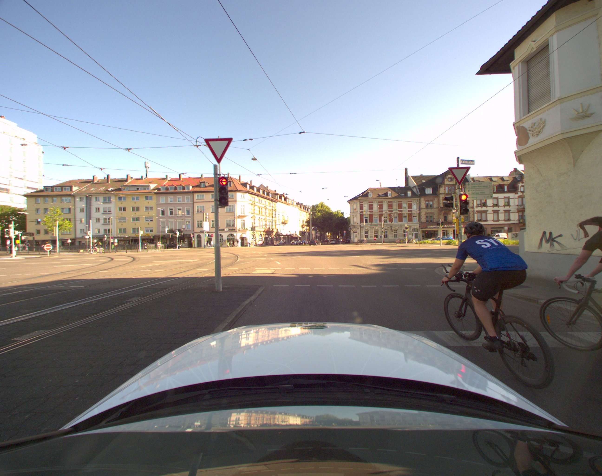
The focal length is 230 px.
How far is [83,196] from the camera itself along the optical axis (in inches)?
2311

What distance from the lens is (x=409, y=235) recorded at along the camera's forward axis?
57.2 metres

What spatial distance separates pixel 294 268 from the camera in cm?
1085

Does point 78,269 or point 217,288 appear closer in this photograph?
point 217,288

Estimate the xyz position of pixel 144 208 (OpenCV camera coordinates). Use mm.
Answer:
(-41787, -7351, 58640)

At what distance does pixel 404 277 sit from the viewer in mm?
8445

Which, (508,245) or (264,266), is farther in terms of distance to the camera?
(264,266)

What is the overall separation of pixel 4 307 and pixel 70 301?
1.06 m

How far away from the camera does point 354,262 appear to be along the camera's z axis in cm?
1308

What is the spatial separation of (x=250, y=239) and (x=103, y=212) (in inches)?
1513

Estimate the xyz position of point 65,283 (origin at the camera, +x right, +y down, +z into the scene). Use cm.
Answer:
(-845, 163, 793)

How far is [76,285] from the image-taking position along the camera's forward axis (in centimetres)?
752

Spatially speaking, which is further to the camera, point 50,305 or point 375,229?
point 375,229

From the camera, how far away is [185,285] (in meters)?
7.08

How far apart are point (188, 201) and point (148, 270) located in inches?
2117

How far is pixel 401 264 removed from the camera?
1193cm

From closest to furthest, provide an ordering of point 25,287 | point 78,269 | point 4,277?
1. point 25,287
2. point 4,277
3. point 78,269

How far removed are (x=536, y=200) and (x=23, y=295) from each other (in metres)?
15.3

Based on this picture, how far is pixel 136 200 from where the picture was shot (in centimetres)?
5856

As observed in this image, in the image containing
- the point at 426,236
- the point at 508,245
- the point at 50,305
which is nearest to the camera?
the point at 508,245

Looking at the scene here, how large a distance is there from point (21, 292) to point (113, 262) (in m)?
11.0

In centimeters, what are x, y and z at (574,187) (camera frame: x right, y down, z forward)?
(732, -131, 611)

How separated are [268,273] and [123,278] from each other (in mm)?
5592
